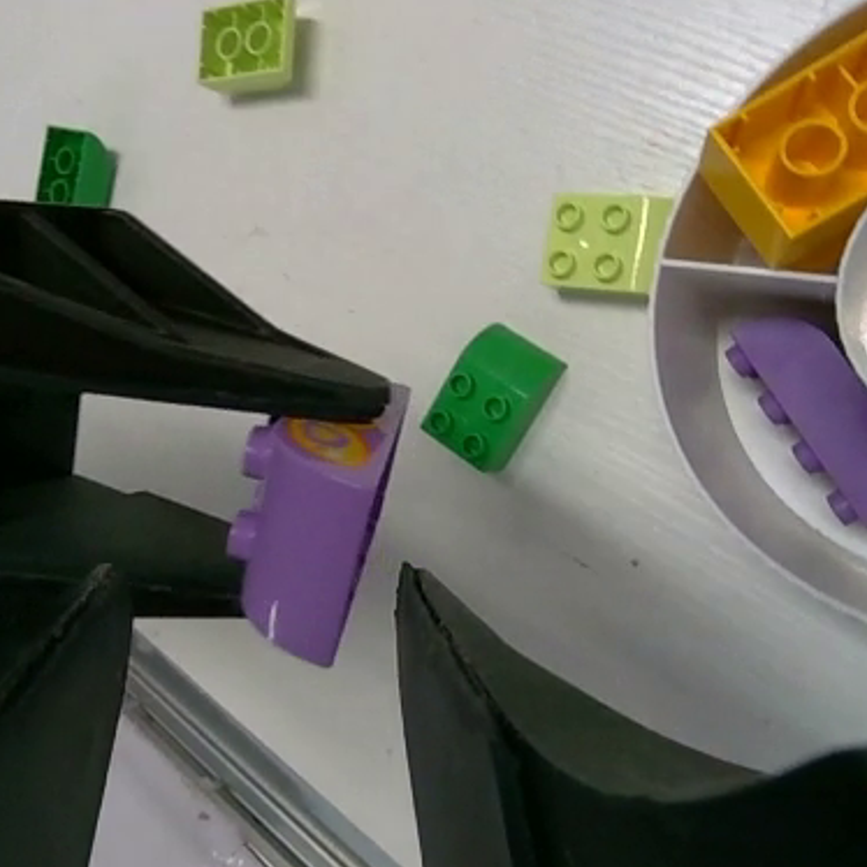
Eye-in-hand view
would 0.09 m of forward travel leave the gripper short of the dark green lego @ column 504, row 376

yes

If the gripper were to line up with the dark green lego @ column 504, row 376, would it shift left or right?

right

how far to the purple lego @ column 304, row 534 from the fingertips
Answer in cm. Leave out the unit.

1.4

